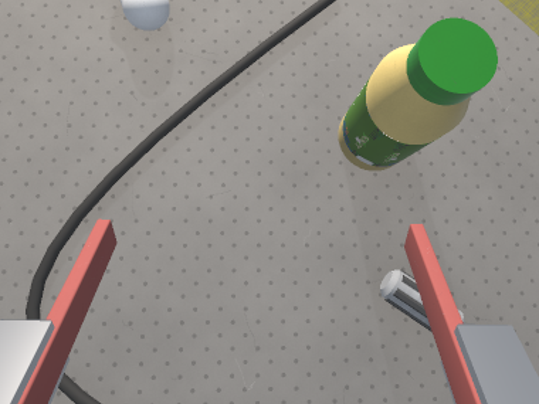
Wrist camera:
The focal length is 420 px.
How far off are the gripper fingertips from the bottle at pixel (x=417, y=94)?
3.3 inches.
Would the gripper have to move left or right to meet the spot at (x=156, y=313)?
Left.
The spot at (x=430, y=348): nearer than 4 inches to the end effector's fingertips? (yes/no)
No.
Please estimate how far the spot at (x=156, y=313) lies ahead of the gripper tips along its pointing axis.
1.6 inches.
